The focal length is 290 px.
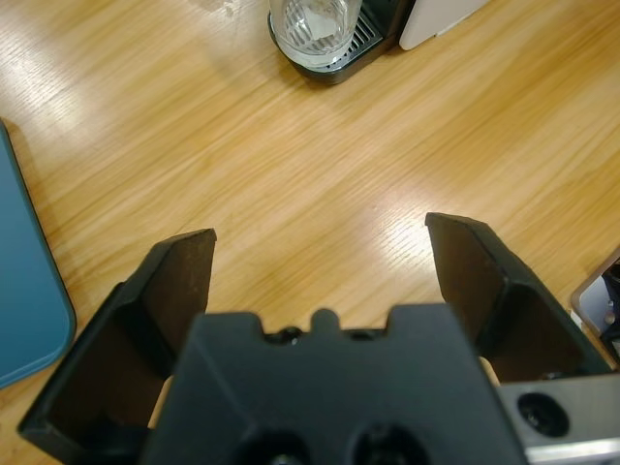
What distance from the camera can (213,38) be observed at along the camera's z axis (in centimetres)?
25.9

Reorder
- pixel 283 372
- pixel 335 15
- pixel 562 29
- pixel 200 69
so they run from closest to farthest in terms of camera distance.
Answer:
pixel 283 372
pixel 335 15
pixel 200 69
pixel 562 29

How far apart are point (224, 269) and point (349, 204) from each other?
0.401ft

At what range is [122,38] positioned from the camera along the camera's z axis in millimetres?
254

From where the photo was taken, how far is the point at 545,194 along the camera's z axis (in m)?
0.27

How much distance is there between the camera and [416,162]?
263mm

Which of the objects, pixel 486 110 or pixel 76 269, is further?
pixel 486 110

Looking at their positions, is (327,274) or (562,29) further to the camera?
(562,29)

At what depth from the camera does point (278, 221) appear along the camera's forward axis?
0.25 metres

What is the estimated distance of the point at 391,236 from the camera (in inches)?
10.08

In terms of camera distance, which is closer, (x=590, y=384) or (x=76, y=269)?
(x=590, y=384)

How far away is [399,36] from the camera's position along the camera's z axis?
0.834 ft

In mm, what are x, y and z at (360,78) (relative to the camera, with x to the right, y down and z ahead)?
(41, -159, 265)

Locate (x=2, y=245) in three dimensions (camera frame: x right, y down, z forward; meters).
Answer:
(-0.261, -0.005, 0.231)

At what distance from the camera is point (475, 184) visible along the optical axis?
0.27 metres

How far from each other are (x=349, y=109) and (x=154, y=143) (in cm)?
17.4

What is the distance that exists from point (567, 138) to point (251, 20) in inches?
12.63

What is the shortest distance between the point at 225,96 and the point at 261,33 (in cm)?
6.9

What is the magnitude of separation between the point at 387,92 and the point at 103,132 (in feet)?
0.83

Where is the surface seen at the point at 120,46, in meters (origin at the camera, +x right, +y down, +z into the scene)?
(-0.176, -0.184, 0.253)

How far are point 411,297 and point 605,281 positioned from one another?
0.591ft

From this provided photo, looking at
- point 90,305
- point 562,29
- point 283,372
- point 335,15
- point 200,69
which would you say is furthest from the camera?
point 562,29

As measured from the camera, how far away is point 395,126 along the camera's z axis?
264 millimetres
